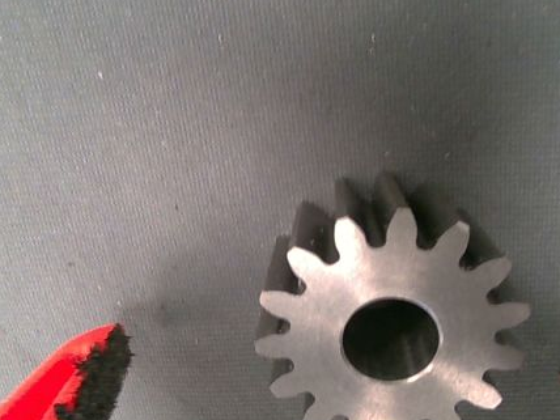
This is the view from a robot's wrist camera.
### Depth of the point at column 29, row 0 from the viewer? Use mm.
91

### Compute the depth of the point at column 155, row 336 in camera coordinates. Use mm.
109

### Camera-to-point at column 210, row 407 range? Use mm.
113

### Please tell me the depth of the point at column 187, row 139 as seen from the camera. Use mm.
96

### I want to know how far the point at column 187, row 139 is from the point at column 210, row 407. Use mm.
60

